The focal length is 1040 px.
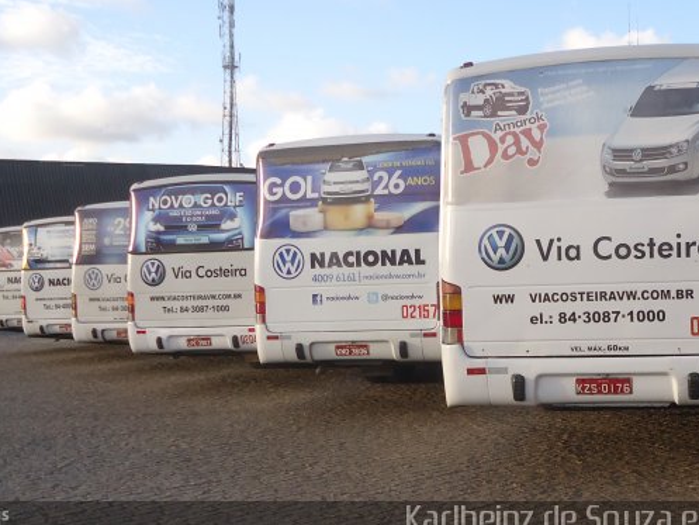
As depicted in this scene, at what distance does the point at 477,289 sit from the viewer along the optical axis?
8.00 m

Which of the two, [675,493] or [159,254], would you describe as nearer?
[675,493]

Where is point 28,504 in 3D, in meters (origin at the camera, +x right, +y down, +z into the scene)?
(-2.23, 1.68, 7.24)

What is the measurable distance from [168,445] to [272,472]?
1.70 metres

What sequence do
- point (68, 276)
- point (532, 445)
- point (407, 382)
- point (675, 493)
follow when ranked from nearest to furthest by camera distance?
point (675, 493), point (532, 445), point (407, 382), point (68, 276)

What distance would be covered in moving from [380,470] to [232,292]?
5.86 metres

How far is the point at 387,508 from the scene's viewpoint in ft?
22.4

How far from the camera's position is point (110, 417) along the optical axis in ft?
37.1

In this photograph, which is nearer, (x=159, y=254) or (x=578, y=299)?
(x=578, y=299)

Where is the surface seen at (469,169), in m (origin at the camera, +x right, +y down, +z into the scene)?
(0.93, -0.72, 8.04)

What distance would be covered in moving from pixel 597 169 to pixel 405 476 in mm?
2718

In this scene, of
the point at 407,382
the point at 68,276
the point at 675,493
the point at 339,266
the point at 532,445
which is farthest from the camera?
the point at 68,276

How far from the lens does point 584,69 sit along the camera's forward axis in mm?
7896

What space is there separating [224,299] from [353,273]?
289 cm

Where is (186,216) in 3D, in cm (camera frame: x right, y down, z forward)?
(-217, -62, 1377)

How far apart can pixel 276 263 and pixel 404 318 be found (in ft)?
5.01

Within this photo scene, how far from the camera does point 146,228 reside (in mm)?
13971

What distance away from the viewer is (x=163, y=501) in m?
7.22

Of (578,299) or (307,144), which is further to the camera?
(307,144)

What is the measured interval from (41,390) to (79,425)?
3.57m

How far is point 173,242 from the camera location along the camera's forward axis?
13790mm

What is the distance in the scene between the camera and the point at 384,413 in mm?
10984

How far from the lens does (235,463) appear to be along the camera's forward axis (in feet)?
27.9
